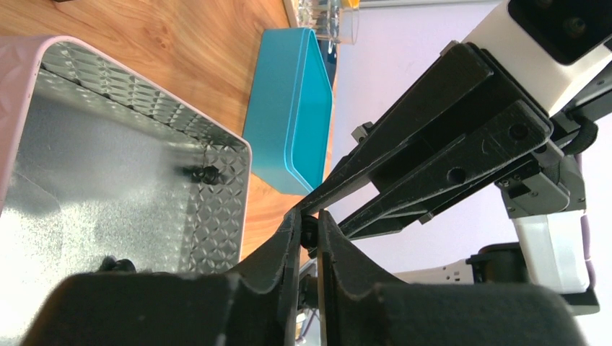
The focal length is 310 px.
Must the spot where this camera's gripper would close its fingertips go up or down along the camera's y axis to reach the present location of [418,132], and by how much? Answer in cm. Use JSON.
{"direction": "up", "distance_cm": 4.0}

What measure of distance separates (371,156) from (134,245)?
0.164 meters

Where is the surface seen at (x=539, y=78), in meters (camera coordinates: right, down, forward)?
(0.107, -0.046, 0.145)

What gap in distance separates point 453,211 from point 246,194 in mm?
732

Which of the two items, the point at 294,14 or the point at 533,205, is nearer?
the point at 533,205

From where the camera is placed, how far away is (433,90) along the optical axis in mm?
153

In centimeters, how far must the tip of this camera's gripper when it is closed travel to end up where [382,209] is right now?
3.7

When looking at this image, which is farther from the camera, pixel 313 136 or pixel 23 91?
pixel 313 136

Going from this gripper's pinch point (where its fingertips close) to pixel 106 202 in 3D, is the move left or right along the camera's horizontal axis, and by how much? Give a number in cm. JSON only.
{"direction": "left", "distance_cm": 11.9}

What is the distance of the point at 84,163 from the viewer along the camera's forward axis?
0.166 m

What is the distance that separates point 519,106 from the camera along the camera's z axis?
5.49 inches

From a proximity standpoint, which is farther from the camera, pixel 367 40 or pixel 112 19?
pixel 367 40

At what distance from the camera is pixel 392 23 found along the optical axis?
2.962 feet

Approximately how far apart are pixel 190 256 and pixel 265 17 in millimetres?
298

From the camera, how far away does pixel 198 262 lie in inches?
10.24

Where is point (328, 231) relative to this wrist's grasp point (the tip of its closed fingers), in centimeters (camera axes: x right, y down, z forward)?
(0.7, 0.2, -3.9)

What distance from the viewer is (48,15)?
0.147 meters

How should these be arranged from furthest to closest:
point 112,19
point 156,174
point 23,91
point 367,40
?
point 367,40 → point 156,174 → point 112,19 → point 23,91

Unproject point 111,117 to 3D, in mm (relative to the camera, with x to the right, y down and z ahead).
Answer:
(-117, -34, 181)

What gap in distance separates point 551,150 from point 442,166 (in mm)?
53

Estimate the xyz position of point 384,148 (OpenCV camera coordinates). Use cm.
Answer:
(3.7, -1.4, 15.9)

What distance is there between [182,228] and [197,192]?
32 millimetres

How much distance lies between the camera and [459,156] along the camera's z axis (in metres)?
0.150

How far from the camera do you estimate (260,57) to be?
0.374 meters

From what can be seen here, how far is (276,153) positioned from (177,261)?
0.479ft

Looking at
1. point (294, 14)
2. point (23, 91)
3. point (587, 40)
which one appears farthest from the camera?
point (294, 14)

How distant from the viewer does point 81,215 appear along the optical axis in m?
0.167
